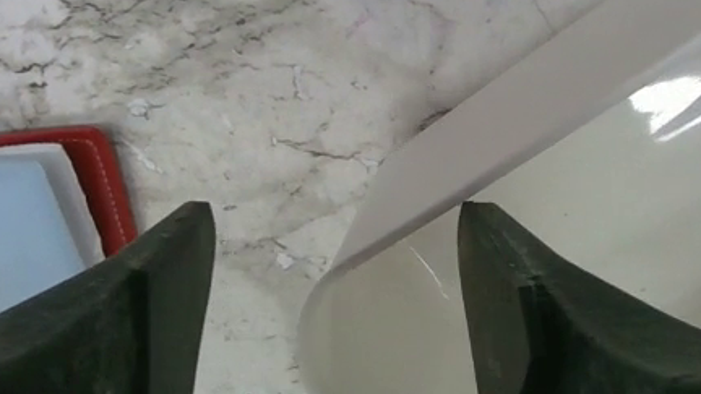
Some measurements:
Does the end effector need a leftward or rightward shift to align with the small red folding card holder at (85, 145)?

left

Report the depth value at the small red folding card holder at (85, 145). No need to be exact. Say it as you would aloud.

twenty-four centimetres

